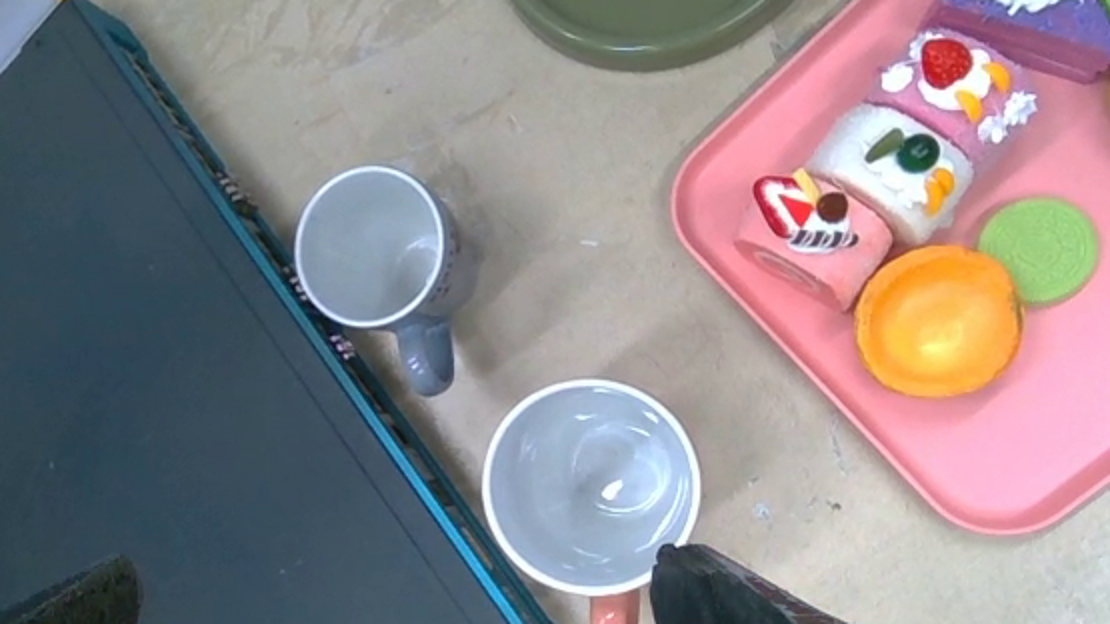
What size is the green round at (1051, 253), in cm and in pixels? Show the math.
Physical size: about 4.5 cm
Endpoints: (1010, 205), (1081, 289)
Size in the image = sqrt((1081 - 1010)^2 + (289 - 205)^2) = 110 px
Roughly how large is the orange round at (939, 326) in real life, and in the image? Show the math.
Physical size: about 6.1 cm
Endpoints: (939, 247), (939, 397)
Size in the image = 397 - 247 = 150 px
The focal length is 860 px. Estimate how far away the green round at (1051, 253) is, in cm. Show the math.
Depth = focal length * physical size / size in the image = 860 * 4.5 / 110 = 35.2 cm
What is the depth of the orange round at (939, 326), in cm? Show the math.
Depth = focal length * physical size / size in the image = 860 * 6.1 / 150 = 35.0 cm
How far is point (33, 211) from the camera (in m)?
0.477
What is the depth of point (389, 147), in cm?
45.7
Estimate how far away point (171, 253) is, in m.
0.449
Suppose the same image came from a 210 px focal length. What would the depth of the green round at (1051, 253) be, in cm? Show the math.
Depth = focal length * physical size / size in the image = 210 * 4.5 / 110 = 8.6 cm
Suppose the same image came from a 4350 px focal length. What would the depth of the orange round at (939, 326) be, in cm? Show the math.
Depth = focal length * physical size / size in the image = 4350 * 6.1 / 150 = 176.9 cm
